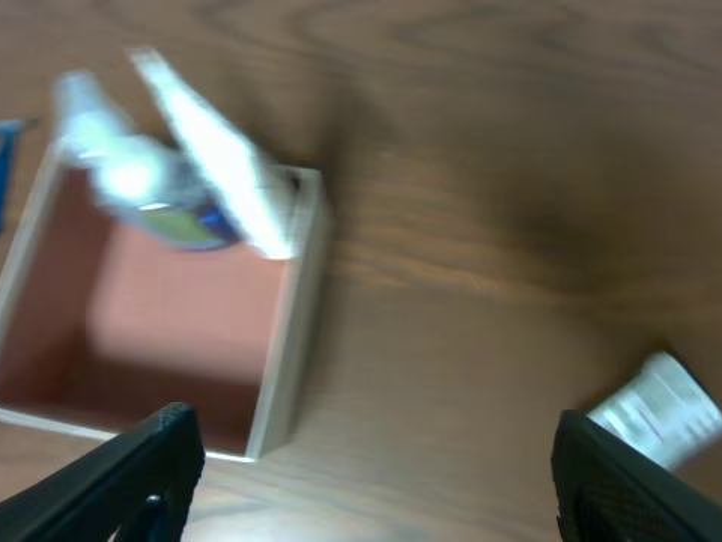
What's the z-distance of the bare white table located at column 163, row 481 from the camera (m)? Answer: I can't see the bare white table here.
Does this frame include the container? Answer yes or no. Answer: yes
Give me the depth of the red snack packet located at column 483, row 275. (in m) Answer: No red snack packet in view, so I can't say.
